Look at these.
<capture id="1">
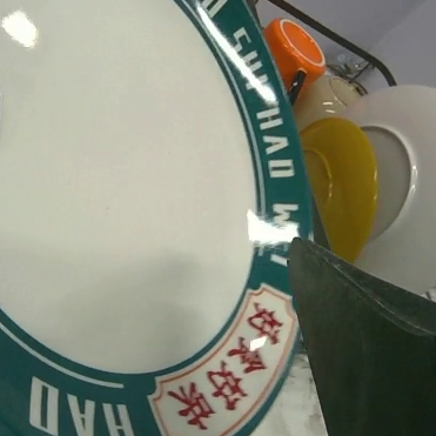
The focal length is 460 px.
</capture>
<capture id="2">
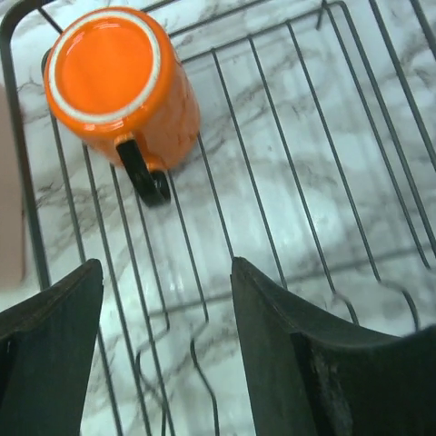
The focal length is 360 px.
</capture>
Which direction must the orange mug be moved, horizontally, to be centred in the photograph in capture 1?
left
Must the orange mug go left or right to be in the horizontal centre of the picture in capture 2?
right
